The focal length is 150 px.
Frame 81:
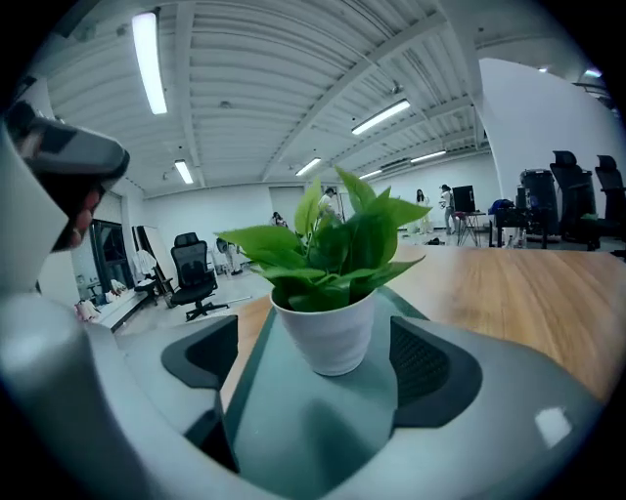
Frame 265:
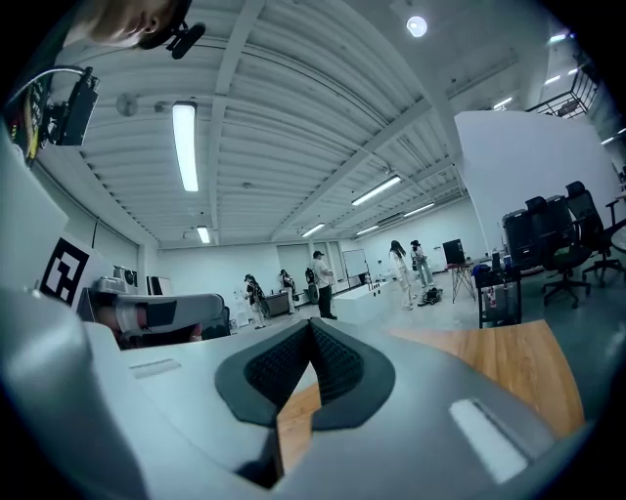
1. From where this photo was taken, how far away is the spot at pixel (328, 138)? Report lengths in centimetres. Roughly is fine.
169
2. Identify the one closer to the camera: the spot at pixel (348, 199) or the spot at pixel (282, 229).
spot at pixel (348, 199)
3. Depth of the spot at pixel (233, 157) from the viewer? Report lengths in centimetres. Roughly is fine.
164
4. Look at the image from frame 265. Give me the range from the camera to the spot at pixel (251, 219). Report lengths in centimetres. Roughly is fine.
371
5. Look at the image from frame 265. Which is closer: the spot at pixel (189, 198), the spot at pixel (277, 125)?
spot at pixel (277, 125)
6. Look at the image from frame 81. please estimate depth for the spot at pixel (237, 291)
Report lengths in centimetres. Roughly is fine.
254
